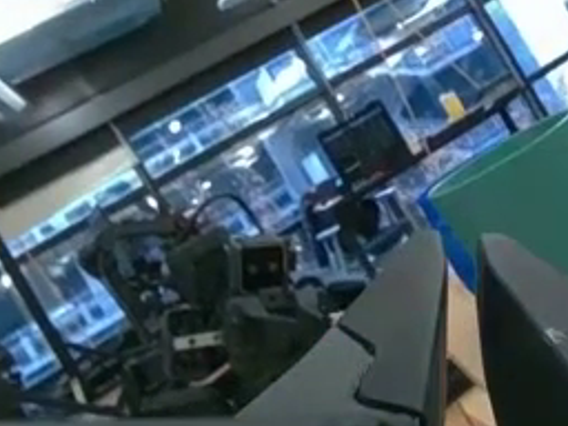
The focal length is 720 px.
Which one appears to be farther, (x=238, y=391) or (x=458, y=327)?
(x=238, y=391)

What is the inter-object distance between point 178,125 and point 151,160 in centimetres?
25.4

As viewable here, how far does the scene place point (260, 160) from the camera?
433.0cm

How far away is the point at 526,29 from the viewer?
167.23 inches

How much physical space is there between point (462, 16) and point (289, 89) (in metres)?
1.163

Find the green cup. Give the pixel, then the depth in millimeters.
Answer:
[544,222], 286 millimeters

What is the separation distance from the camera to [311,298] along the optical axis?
62.3 cm

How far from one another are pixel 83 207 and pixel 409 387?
14.499ft

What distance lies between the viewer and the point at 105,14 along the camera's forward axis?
4.065 m

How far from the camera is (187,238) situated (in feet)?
2.243

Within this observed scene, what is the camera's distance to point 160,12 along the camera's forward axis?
434.5 cm

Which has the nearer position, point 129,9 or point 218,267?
point 218,267

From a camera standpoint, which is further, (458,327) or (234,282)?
(234,282)

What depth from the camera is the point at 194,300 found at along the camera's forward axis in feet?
2.088

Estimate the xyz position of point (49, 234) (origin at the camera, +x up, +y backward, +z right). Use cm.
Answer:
(-10.4, -432.5, -127.7)

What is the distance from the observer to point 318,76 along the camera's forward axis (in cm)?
433.2

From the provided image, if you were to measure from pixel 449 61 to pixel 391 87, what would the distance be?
398mm

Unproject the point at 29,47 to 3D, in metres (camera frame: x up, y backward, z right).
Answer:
(0.880, -4.000, -1.318)
